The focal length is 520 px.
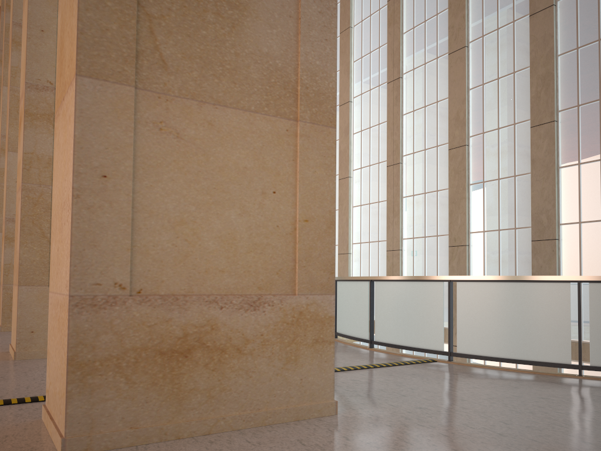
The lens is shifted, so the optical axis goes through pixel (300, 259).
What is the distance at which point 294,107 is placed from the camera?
6.20 m

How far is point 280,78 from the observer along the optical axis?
6100 mm

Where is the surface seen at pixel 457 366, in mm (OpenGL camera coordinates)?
(3070, -2083, -10156)

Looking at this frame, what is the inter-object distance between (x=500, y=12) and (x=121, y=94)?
16153mm

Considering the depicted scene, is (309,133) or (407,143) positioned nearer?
(309,133)

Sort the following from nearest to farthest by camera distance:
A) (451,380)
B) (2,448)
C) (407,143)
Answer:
(2,448) → (451,380) → (407,143)

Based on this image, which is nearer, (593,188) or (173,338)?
(173,338)

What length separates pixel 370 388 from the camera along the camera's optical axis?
7.91 meters

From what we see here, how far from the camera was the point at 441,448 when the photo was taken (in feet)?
16.5

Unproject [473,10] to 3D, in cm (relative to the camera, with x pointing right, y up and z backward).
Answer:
(605, 870, -1818)

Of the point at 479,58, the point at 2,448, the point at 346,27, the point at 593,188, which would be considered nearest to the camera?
the point at 2,448

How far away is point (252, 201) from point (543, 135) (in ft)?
42.3

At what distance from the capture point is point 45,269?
34.9 ft

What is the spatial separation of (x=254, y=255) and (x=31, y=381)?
4.79 meters

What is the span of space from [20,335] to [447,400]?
8.26 metres

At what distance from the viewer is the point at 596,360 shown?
8.97 metres

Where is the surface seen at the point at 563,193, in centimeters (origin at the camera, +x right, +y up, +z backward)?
(768, 193, -1518)

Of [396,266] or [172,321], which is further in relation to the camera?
[396,266]

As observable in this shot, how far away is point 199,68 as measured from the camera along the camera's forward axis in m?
5.57

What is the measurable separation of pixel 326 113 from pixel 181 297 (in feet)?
9.43

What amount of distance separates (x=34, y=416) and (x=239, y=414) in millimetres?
2509

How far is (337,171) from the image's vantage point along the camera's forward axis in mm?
24786

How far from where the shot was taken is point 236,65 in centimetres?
580
